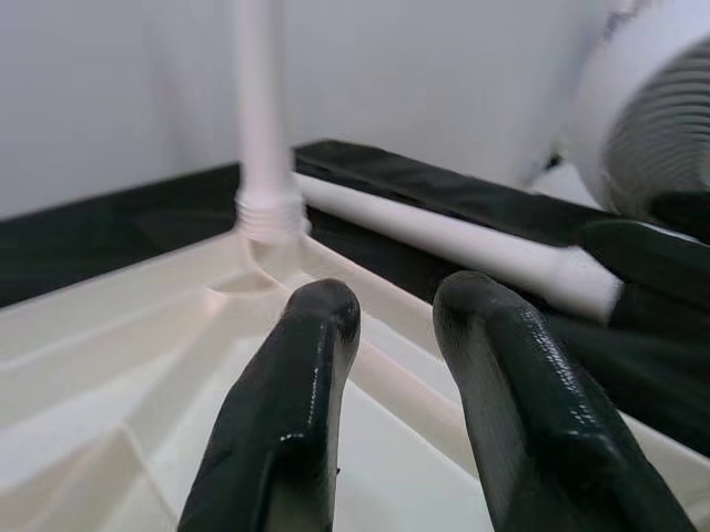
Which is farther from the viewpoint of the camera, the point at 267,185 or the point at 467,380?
the point at 267,185

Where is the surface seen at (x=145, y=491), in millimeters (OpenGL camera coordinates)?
(-86, -92, -181)

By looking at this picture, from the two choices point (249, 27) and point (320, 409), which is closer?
point (320, 409)

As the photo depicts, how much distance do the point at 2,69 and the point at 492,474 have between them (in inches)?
15.51

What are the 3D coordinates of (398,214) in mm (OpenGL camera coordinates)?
(31, 38, -344)

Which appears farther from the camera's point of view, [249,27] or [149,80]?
[149,80]

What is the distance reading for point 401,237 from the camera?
34.5 centimetres

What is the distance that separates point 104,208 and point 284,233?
0.195 metres

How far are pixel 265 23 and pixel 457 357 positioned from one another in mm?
214

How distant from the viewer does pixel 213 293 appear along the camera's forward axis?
0.261m

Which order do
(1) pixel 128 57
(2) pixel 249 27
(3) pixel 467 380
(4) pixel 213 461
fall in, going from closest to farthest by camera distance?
(4) pixel 213 461
(3) pixel 467 380
(2) pixel 249 27
(1) pixel 128 57

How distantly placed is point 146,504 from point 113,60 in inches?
13.11

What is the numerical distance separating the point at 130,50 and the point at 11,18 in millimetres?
77

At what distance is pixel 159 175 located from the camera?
40.7cm

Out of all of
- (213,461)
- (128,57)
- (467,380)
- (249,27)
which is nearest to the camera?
(213,461)

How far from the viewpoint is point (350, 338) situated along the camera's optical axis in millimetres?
81

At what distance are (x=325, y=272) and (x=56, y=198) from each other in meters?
0.231

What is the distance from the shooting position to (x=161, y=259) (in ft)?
0.848

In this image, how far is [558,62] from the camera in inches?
34.46

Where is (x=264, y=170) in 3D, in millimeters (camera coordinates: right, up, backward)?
(-55, 56, -263)

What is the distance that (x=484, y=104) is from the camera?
81.4cm

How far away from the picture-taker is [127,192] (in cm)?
39.9

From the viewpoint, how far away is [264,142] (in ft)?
0.846
